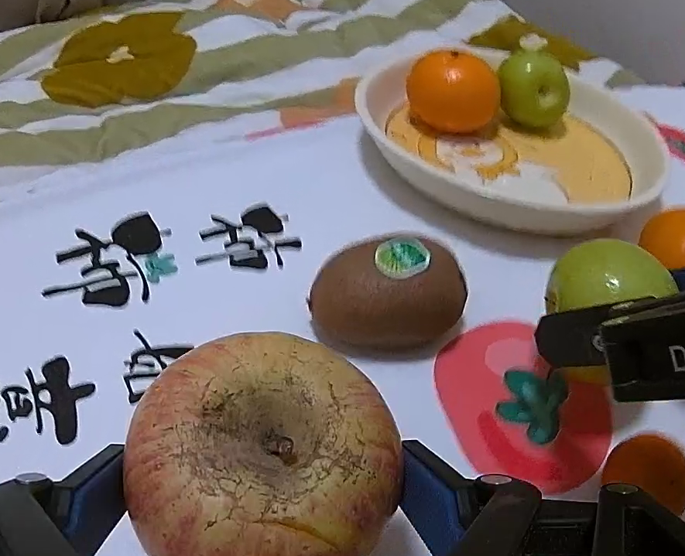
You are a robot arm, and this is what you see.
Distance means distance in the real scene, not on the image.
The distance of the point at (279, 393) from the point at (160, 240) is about 19cm.
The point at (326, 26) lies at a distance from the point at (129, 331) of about 78cm.
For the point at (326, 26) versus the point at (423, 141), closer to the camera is the point at (423, 141).
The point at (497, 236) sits 30cm from the camera.
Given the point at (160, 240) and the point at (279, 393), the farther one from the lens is the point at (160, 240).
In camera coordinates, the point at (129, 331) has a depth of 25cm.
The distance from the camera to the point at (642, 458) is 18cm.
